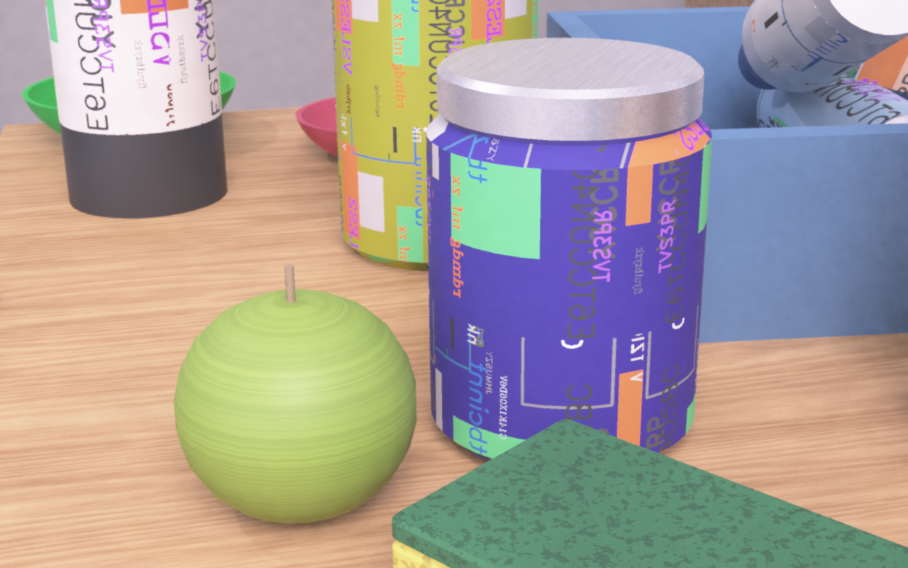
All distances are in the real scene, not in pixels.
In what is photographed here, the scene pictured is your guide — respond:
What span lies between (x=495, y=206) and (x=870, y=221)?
0.567 feet

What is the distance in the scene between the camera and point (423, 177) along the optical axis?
51.9 centimetres

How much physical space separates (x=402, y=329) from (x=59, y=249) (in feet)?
0.583

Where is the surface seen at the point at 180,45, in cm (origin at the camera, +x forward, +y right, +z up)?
(59.0, -12.3, 10.7)

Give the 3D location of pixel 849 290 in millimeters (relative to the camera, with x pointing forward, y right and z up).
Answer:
(468, 141, -2)

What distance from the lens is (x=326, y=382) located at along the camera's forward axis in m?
0.329

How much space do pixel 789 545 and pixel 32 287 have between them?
0.346m

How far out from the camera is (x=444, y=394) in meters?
0.389

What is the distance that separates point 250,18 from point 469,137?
3.628m

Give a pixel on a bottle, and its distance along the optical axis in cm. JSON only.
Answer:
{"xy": [815, 40], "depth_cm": 51.6}

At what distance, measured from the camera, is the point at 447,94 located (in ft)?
1.181

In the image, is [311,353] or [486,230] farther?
[486,230]

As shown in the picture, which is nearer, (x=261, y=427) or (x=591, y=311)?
(x=261, y=427)

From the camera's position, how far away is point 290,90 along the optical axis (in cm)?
400.8

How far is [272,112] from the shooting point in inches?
31.38

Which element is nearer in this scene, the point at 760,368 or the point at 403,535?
the point at 403,535

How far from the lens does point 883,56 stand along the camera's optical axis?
604 mm

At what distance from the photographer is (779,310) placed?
0.468 metres
